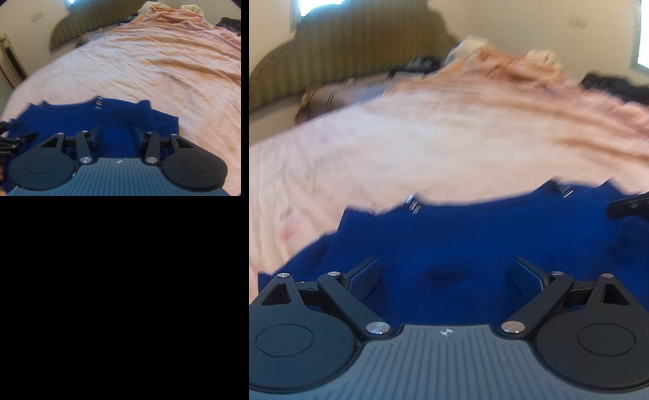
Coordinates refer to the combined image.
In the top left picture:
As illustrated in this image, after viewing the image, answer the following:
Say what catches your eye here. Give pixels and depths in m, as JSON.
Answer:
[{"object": "pink sheet", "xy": [165, 68], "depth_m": 0.236}]

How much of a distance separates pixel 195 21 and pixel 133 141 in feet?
2.369

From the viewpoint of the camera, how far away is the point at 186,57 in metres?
0.240

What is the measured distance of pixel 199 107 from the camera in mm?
142

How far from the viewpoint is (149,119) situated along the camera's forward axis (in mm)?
137

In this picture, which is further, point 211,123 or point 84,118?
point 84,118

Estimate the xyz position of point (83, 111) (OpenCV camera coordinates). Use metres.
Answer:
(-0.063, 0.019, 0.196)

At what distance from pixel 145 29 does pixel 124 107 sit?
0.516m

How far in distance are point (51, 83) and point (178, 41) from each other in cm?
48.3

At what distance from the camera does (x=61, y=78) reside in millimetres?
349

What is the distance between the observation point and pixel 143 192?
0.109 ft

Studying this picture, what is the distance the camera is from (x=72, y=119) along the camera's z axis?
0.609ft

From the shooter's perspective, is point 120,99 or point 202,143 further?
point 120,99

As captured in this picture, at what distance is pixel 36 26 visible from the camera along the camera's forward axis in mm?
828

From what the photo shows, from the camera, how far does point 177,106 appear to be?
159 mm

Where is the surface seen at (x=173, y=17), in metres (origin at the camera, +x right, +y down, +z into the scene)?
(0.342, -0.518, 0.487)

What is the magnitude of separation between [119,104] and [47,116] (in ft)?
0.533

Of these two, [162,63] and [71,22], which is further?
[71,22]
